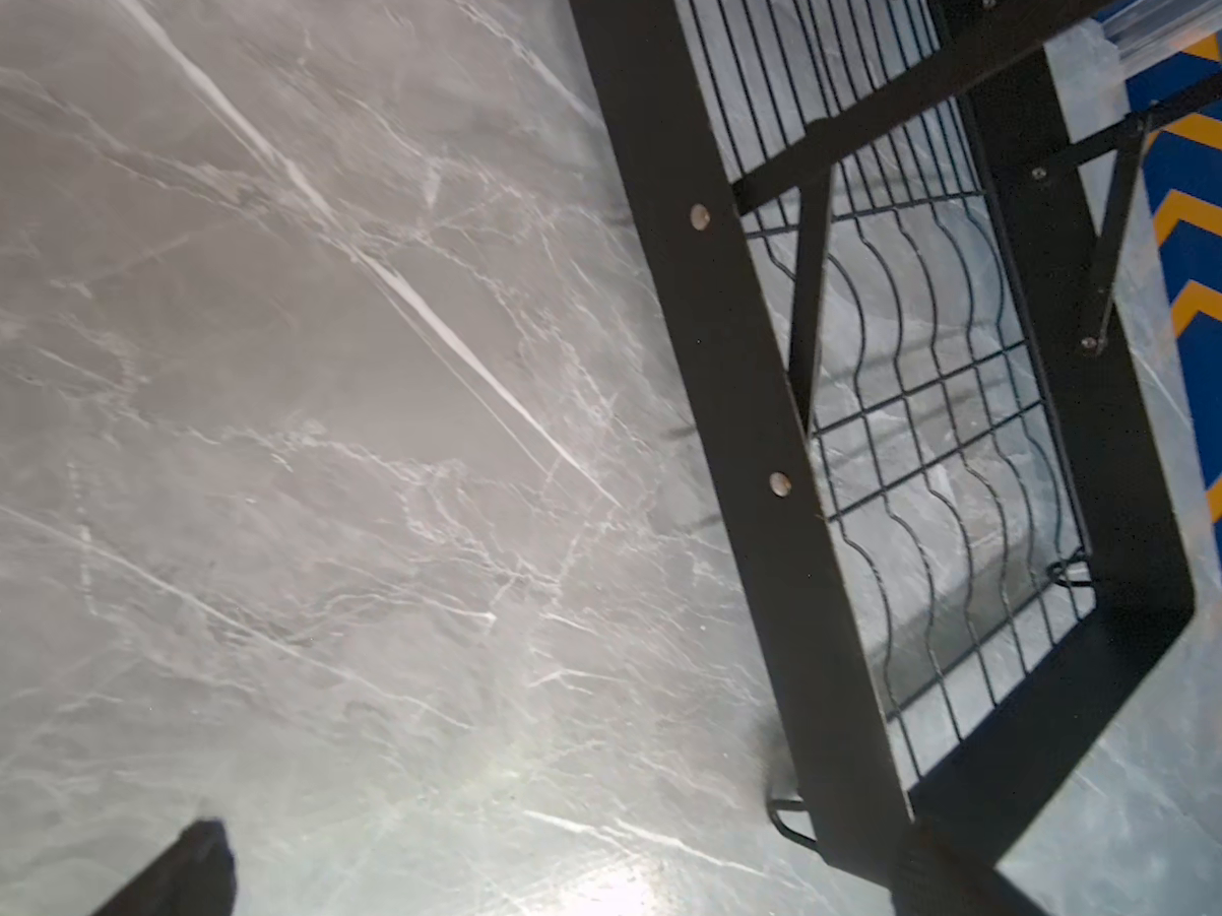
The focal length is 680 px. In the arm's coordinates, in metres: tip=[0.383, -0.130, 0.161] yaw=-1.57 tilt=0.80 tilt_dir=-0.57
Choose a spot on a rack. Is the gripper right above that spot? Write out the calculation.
Rack: at (728, 403)
Where the gripper would land: (337, 719)
Gap right in the image ≈ 0.127 m
Gap up in the image ≈ 0.104 m
Image right, in the arm's axes = (cos(yaw), sin(yaw)) = (cos(-1.57), sin(-1.57)) = (0.001, -1.000)
Image up, in the arm's axes = (-sin(yaw), cos(yaw)) = (1.000, 0.001)
Move = gap right × image right + gap up × image up = 0.127 × (0.001, -1.000) + 0.104 × (1.000, 0.001) = (0.104, -0.127) m
Target = tip + move = (0.383, -0.130) + (0.104, -0.127) = (0.487, -0.257) m
Distance to move = √(0.104² + (-0.127)²) = 0.164 m
Lined up (within 0.02 m)? 0.164 ≥ 0.02, so no
